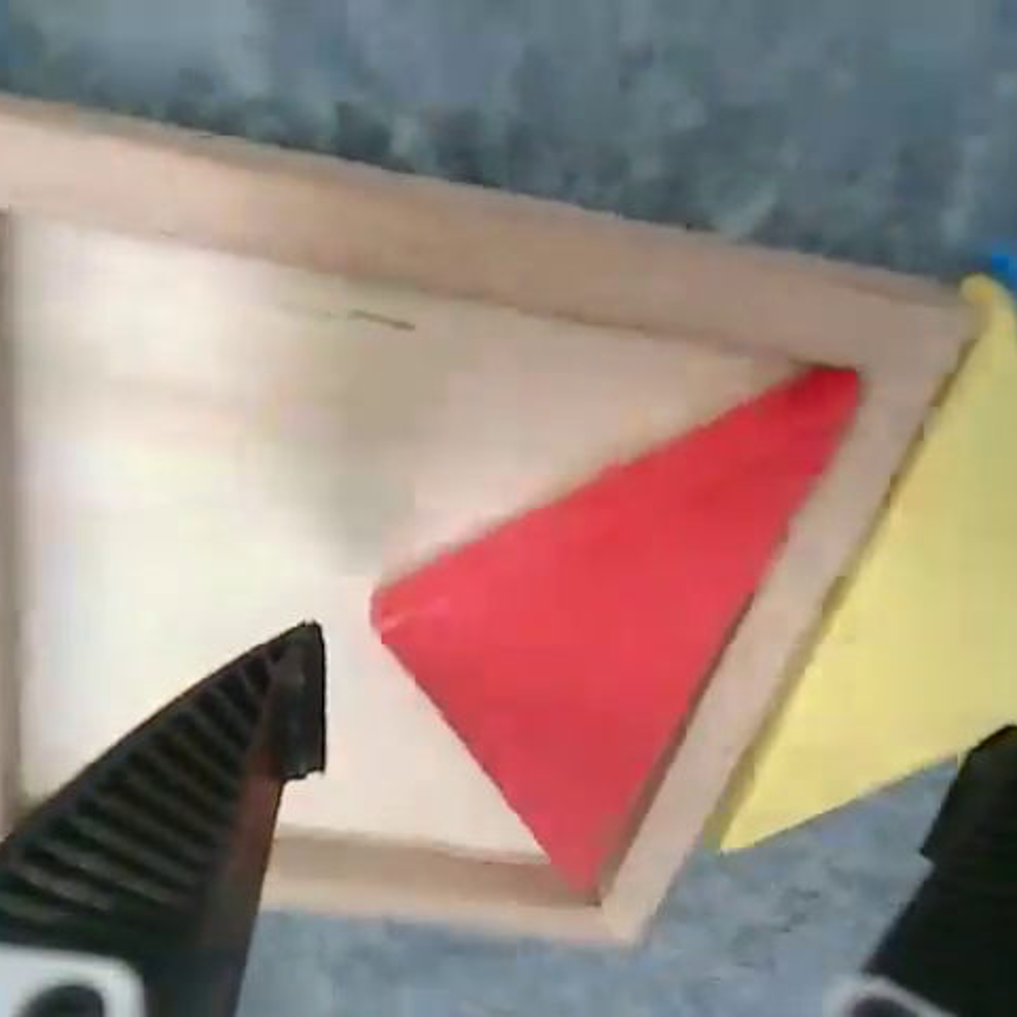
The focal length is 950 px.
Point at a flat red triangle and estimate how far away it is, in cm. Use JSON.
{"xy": [594, 634], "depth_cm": 13.5}
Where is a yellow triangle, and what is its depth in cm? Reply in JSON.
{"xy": [912, 615], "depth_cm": 13.4}
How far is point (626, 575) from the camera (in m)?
0.130
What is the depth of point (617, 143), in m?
0.108
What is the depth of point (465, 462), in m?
0.127
